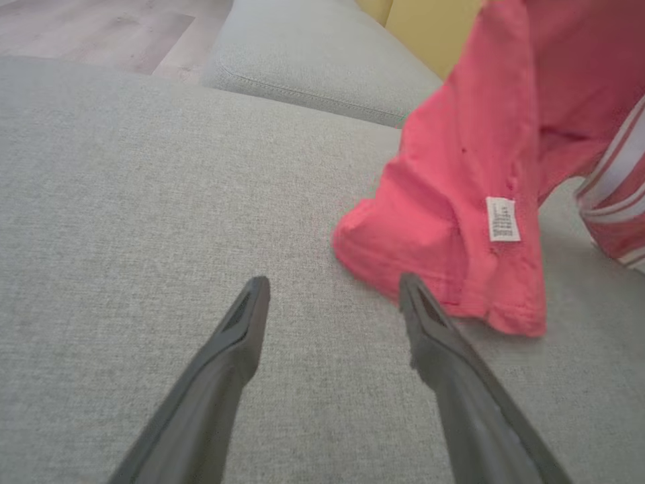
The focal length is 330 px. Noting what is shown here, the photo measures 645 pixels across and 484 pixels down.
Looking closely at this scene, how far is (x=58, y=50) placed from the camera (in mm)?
1184

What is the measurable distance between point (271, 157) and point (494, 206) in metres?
0.17

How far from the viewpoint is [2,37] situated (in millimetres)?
1154

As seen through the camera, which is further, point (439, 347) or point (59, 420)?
point (59, 420)

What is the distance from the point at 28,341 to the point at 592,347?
1.026 ft

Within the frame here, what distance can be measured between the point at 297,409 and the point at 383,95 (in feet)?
1.89

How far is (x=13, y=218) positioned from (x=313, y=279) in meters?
0.16

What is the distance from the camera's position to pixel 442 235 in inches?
7.44

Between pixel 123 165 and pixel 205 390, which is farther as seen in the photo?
pixel 123 165

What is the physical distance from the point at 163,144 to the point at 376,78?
0.48m

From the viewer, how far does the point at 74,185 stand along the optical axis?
7.72 inches

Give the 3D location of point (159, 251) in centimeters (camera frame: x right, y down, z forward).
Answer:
(-8.7, 0.5, 17.8)

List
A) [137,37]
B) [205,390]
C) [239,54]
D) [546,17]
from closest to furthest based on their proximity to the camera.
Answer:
[205,390] → [546,17] → [239,54] → [137,37]

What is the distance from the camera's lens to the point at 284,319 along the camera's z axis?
16.7cm

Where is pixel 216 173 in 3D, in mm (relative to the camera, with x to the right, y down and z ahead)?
(-75, -49, 236)

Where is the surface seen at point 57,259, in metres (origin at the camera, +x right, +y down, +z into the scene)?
(-0.129, 0.009, 0.160)

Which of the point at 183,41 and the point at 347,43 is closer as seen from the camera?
the point at 347,43

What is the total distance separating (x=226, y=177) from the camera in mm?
235

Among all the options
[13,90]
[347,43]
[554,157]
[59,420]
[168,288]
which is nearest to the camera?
[59,420]

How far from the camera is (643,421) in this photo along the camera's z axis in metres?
0.18

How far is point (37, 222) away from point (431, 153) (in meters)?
0.23

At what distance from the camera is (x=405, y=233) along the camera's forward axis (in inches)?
7.38

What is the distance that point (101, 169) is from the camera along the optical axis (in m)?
0.21
